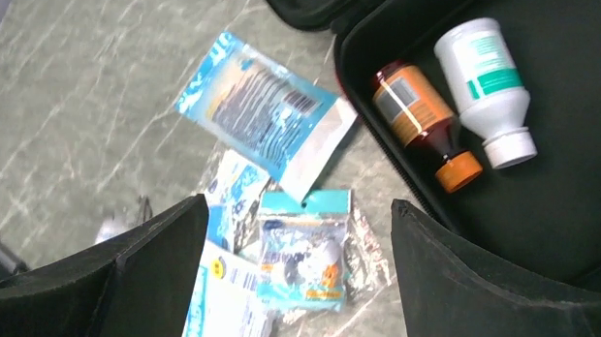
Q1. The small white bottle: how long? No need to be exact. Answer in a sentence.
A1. The physical length of the small white bottle comes to roughly 101 mm.

